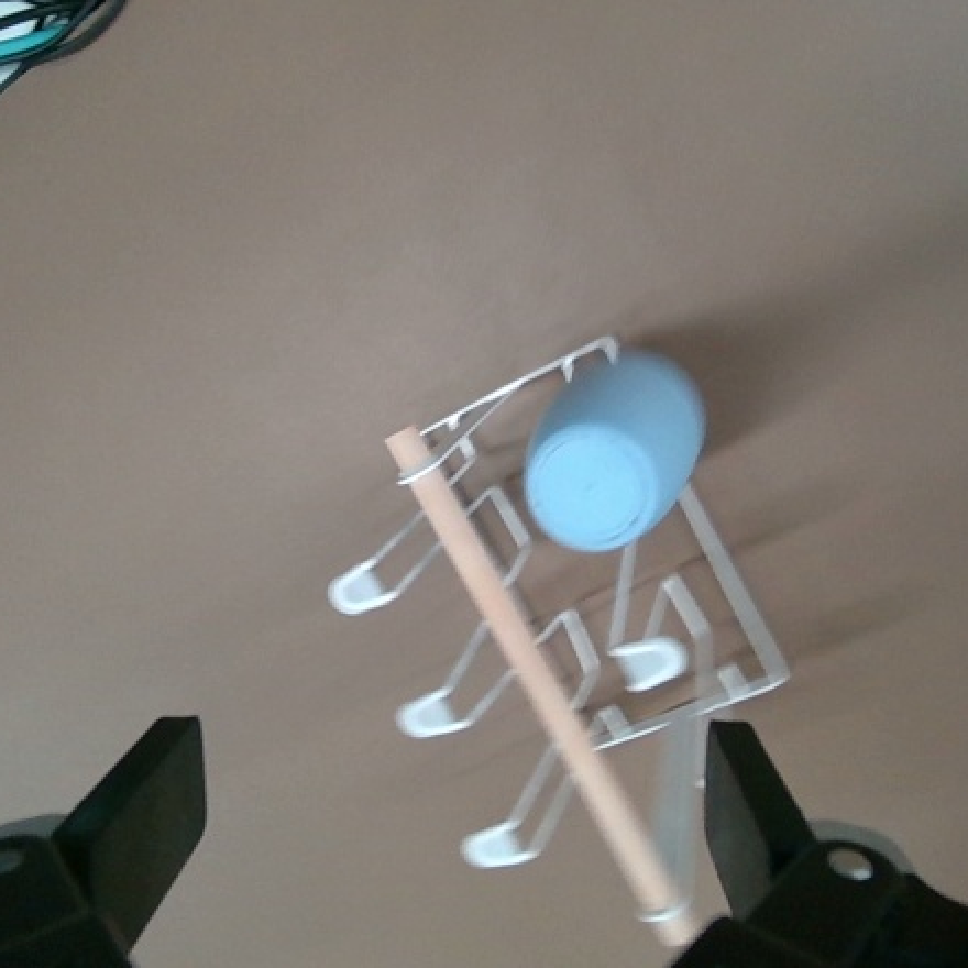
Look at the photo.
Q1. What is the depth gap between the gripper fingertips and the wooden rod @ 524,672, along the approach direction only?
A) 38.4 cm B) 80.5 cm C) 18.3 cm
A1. C) 18.3 cm

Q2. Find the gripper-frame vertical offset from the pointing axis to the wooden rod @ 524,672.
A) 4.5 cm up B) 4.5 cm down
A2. B) 4.5 cm down

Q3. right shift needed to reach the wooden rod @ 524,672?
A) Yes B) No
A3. A) Yes

